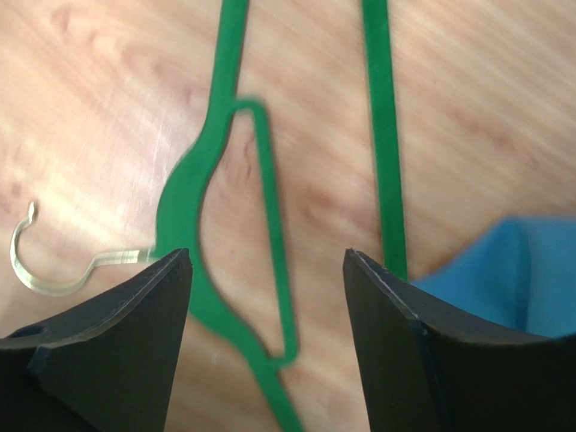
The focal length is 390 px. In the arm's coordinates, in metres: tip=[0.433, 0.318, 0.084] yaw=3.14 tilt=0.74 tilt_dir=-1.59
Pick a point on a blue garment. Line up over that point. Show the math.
Blue garment: pixel (551, 276)
Going straight down, the gripper lands at: (267, 229)
Gap right in the picture ≈ 0.154 m
Gap up in the picture ≈ -0.027 m
Picture right, in the arm's axes = (cos(yaw), sin(yaw)) = (cos(3.14), sin(3.14)) = (-1.000, 0.002)
Picture up, in the arm's axes = (-sin(yaw), cos(yaw)) = (-0.002, -1.000)
Move = gap right × picture right + gap up × picture up = 0.154 × (-1.000, 0.002) + (-0.027) × (-0.002, -1.000) = (-0.154, 0.027) m
Goal = tip + move = (0.433, 0.318) + (-0.154, 0.027) = (0.279, 0.345) m
Distance to move = √((-0.154)² + 0.027²) = 0.156 m
Lined up before the move (within 0.02 m)? 0.156 ≥ 0.02, so no
